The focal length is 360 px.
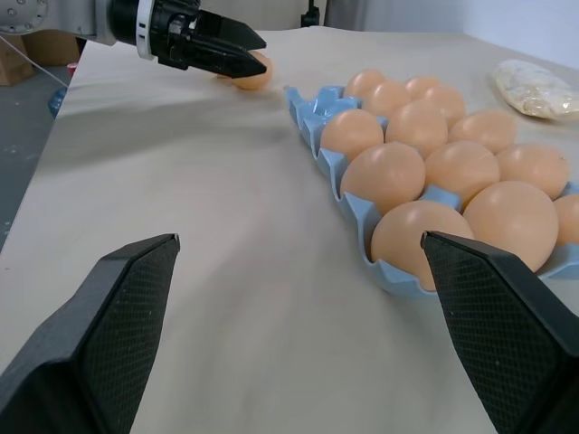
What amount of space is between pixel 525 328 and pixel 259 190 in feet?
0.624

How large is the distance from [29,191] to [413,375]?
0.777 feet

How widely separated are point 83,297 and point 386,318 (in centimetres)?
13.1

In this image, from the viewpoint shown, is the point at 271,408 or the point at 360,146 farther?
the point at 360,146

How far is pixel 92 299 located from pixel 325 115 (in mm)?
257

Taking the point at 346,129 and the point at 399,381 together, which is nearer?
the point at 399,381

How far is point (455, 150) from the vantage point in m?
0.199

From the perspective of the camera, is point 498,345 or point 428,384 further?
point 428,384

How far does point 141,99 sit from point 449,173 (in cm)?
29.5

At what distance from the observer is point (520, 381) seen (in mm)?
63

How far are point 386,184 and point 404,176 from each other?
0.011 meters

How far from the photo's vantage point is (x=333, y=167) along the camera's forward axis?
0.208m

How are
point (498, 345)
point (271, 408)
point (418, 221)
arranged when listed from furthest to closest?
point (418, 221) → point (271, 408) → point (498, 345)

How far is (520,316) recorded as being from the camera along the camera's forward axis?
0.063 m

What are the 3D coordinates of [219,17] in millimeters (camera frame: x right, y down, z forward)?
(-60, -185, 332)

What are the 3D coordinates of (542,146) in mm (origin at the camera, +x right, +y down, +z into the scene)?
(153, -41, 210)

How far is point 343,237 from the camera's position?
0.679ft

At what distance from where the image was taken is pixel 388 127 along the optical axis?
247mm

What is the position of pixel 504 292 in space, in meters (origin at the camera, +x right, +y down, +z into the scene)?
(0.042, 0.015, 0.068)

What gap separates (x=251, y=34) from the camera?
0.363 meters

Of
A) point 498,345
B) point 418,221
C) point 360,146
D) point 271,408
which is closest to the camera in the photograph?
point 498,345

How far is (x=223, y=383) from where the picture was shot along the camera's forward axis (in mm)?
132

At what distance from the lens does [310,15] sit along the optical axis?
105.9cm
